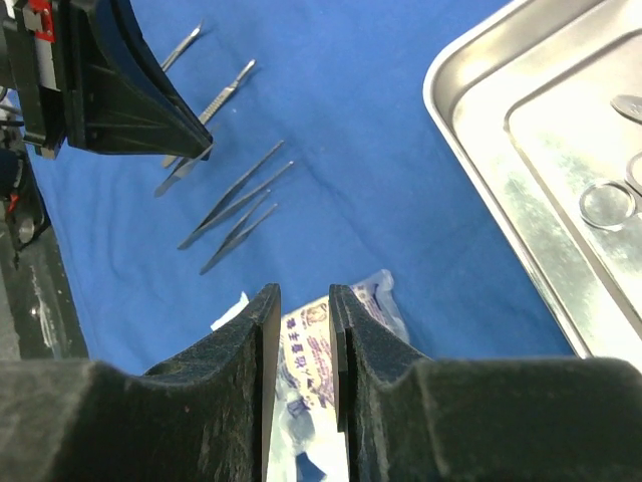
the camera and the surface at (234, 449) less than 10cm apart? yes
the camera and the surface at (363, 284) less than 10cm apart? no
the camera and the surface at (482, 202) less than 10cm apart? no
